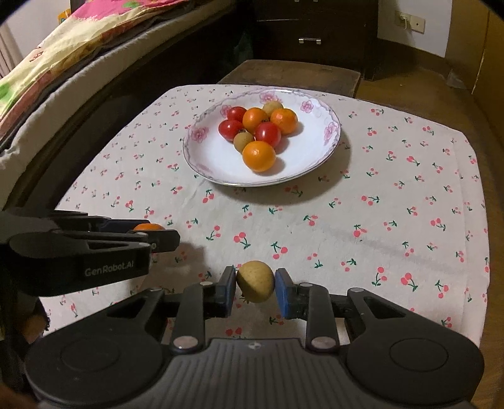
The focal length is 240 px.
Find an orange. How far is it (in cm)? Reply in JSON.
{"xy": [260, 156], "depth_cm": 23.5}
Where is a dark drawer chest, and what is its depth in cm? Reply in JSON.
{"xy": [321, 31], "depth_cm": 69.9}
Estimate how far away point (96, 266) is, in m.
0.10
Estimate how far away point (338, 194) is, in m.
0.23
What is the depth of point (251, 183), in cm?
21.3
